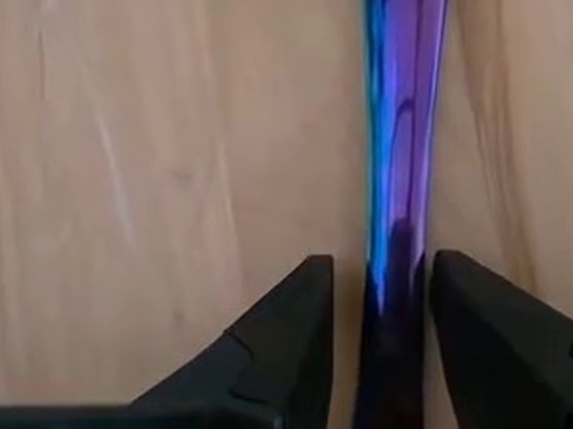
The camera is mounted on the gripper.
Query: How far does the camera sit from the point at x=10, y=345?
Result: 4.6 in
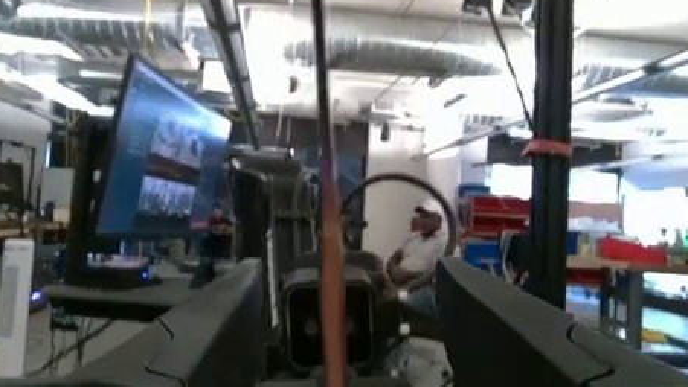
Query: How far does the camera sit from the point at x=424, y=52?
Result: 164.9 in
